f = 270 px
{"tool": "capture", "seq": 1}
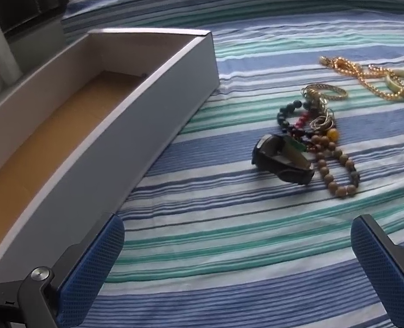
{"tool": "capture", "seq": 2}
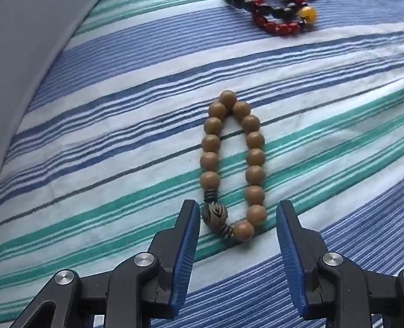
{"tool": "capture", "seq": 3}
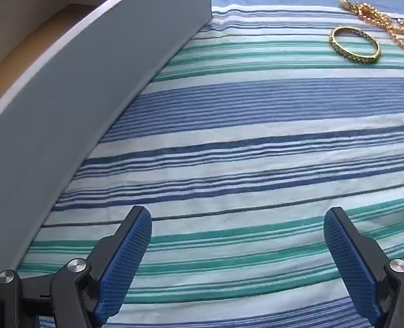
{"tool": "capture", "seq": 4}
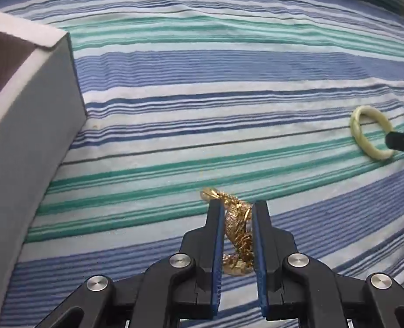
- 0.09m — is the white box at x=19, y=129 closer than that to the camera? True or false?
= false
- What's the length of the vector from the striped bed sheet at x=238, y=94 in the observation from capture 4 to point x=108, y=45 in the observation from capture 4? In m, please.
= 0.162
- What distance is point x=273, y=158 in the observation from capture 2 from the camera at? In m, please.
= 0.164
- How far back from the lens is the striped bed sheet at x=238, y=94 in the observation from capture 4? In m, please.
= 0.286
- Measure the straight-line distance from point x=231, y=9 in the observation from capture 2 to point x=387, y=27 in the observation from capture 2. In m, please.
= 0.180
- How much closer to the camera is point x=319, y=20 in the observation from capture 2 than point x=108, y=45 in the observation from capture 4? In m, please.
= 0.065
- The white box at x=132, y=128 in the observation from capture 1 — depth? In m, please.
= 0.309
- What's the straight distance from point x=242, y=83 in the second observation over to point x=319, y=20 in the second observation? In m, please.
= 0.120
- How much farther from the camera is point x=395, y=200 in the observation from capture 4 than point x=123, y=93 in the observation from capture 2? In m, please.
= 0.085
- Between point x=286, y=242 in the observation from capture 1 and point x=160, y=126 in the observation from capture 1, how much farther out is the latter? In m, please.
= 0.094
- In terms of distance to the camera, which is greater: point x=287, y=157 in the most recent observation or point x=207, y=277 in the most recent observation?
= point x=287, y=157 in the most recent observation
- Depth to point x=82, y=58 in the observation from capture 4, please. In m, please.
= 0.267
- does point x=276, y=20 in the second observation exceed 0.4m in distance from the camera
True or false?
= false
